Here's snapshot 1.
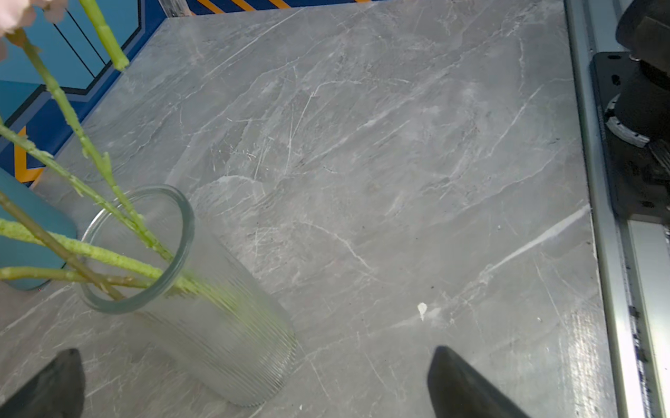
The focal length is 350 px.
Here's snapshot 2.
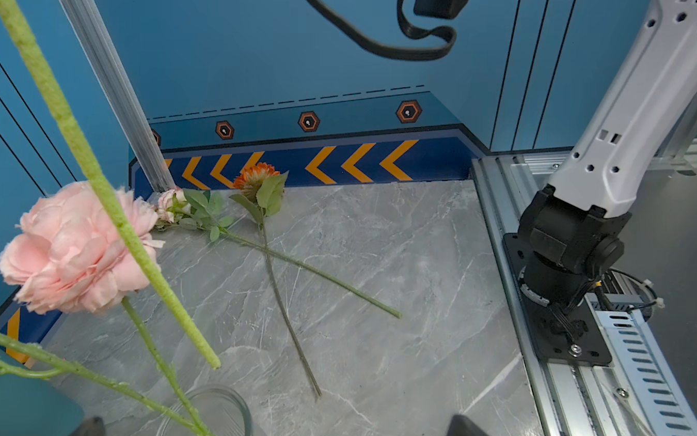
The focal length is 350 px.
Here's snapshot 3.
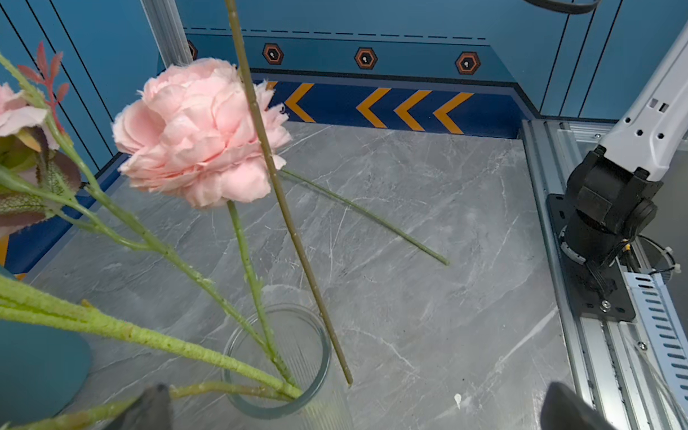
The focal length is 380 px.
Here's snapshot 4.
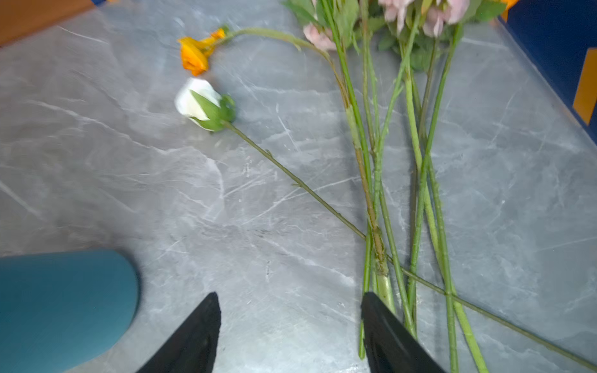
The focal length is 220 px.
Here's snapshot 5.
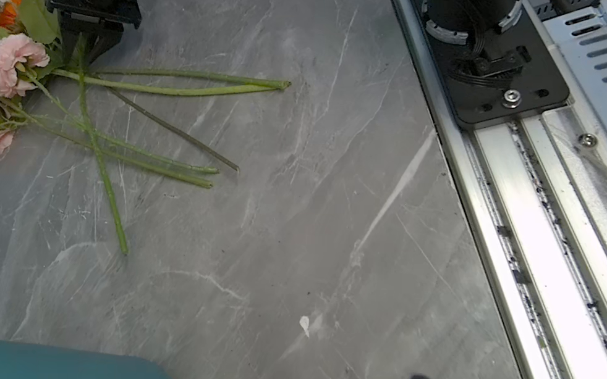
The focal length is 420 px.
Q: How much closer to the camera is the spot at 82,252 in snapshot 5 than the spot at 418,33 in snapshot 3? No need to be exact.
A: 29cm
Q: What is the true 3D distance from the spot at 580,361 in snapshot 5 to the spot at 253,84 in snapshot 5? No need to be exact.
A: About 31cm
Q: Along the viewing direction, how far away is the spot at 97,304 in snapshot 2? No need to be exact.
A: About 15cm
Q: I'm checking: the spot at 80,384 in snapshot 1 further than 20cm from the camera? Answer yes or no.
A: No
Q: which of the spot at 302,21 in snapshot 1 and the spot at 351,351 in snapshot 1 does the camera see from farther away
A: The spot at 302,21 in snapshot 1
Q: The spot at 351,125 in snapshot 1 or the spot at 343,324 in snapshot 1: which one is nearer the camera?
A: The spot at 343,324 in snapshot 1
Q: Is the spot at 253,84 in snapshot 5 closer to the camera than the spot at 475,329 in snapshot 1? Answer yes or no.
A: No
